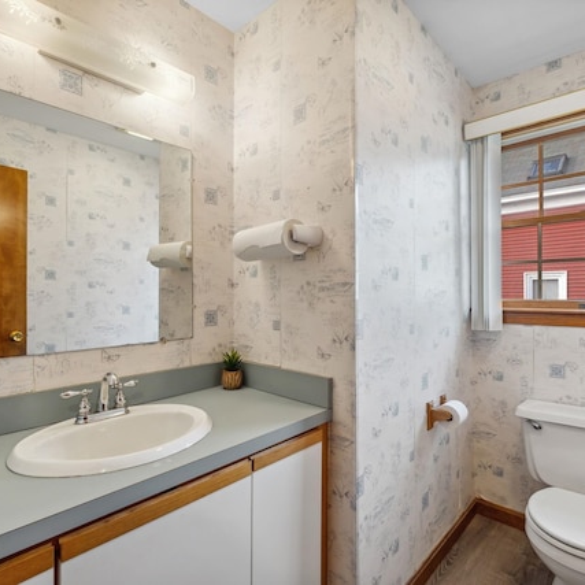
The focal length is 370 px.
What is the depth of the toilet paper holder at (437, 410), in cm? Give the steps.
Edges: (426, 425), (452, 414)
True span ≈ 13.1 cm
Apparent span = √((452 − 426)² + (425 − 414)²) = 28 px
Distance = focal length × true span / apparent span = 370 × 13.1 / 28 = 173.1 cm
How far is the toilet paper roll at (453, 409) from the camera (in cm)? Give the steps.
Edges: (447, 401), (463, 422)
True span ≈ 12.0 cm
Apparent span = √((463 − 447)² + (422 − 401)²) = 26 px
Distance = focal length × true span / apparent span = 370 × 12.0 / 26 = 170.8 cm
